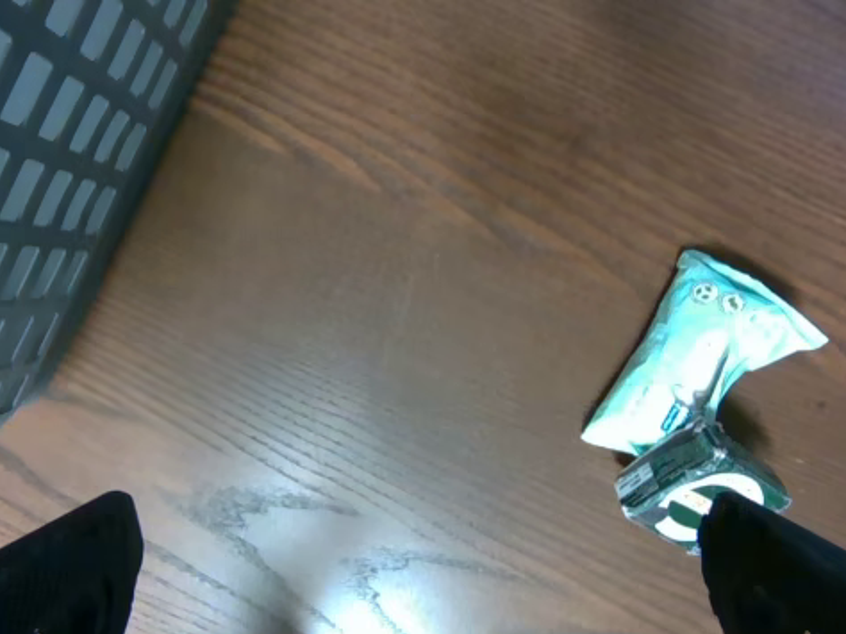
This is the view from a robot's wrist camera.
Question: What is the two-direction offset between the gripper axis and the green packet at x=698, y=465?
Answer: right: 143 millimeters, down: 119 millimeters

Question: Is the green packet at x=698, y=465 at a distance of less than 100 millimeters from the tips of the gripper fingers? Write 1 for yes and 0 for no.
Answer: 0

